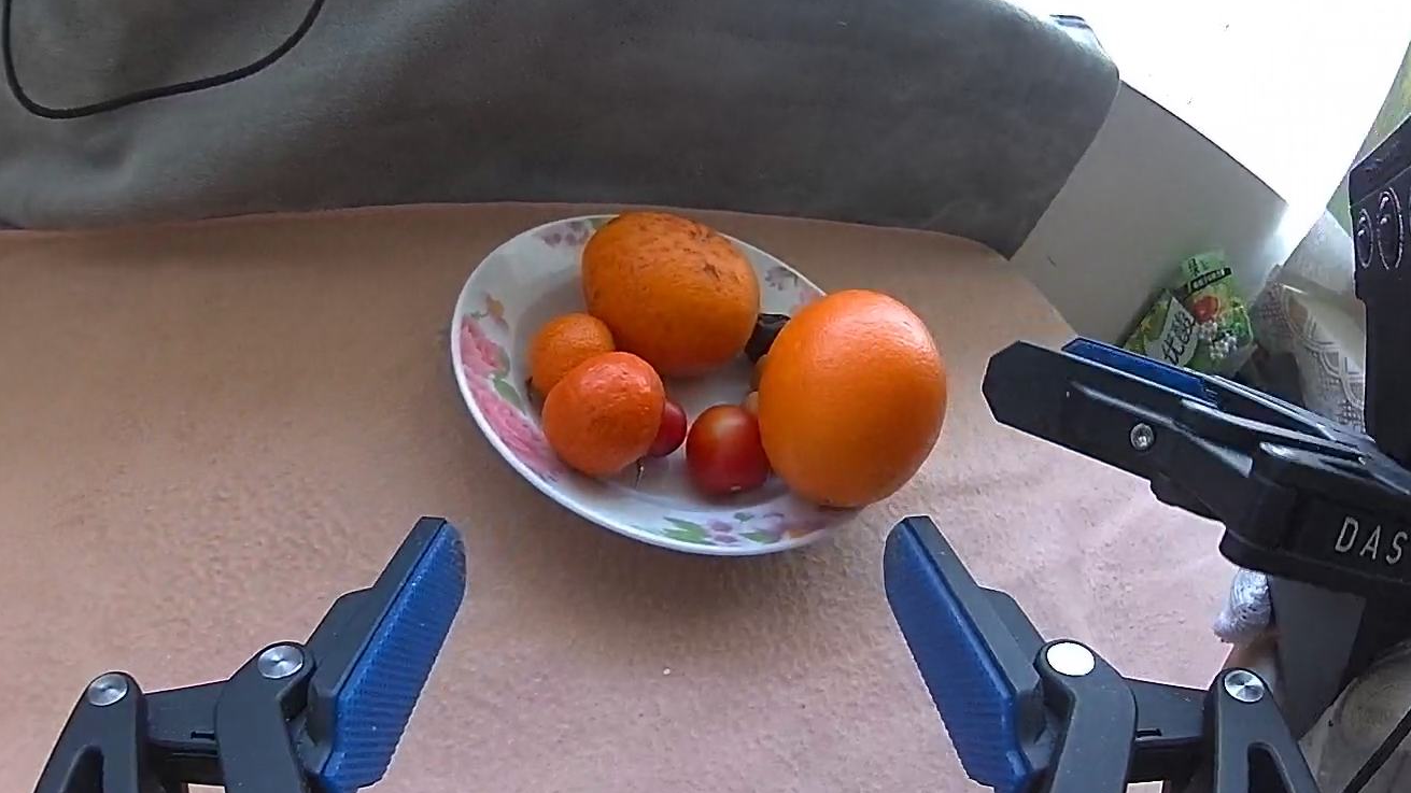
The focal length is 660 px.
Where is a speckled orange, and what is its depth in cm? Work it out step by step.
Position in the image: (669, 292)
Edges: (585, 246), (748, 336)
Span in the image = sqrt((748 - 585)**2 + (336 - 246)**2) = 186 px
True span ~ 7.3 cm
Distance from the camera = focal length * true span / span in the image = 660 * 7.3 / 186 = 25.9 cm
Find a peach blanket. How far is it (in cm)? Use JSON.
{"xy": [150, 494], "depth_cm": 17.0}
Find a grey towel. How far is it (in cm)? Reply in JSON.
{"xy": [473, 44], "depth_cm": 24.1}
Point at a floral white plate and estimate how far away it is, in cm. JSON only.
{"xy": [499, 378], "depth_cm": 23.1}
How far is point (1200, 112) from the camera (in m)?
1.405
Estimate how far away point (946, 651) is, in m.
0.083
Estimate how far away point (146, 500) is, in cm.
16.8
